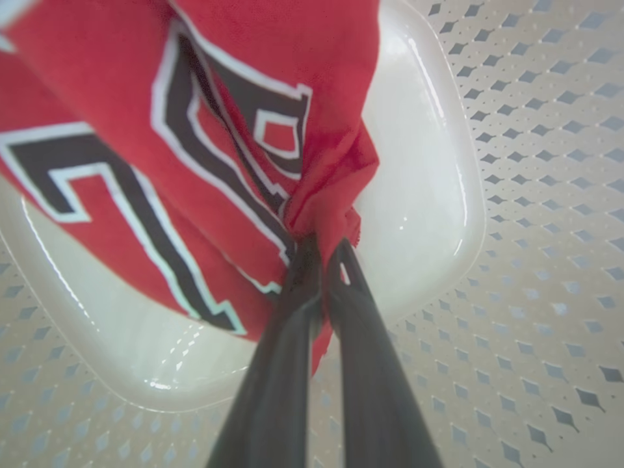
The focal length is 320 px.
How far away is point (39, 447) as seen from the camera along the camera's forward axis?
0.450 feet

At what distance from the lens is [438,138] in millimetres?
195

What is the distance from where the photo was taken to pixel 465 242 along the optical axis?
0.214m

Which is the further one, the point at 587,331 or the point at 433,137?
the point at 433,137

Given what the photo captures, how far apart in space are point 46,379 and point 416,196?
8.59 inches

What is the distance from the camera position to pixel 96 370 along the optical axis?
177 millimetres

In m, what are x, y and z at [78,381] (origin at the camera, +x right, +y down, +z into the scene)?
(-0.118, 0.075, 0.166)

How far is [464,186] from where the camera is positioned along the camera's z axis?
204 mm

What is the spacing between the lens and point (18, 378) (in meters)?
0.142

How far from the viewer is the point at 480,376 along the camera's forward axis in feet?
0.524

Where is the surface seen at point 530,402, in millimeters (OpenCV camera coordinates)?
(99, 77, 138)

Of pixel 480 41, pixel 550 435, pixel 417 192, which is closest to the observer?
pixel 550 435

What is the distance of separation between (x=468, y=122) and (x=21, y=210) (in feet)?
0.803

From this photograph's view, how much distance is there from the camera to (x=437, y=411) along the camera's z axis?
153mm

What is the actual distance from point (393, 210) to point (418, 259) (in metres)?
0.039

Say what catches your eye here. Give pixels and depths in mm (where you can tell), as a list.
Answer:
- clothes [229,130]
- basket floor [424,195]: 204 mm

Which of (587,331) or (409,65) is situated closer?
(587,331)

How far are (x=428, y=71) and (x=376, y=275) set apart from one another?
130 millimetres
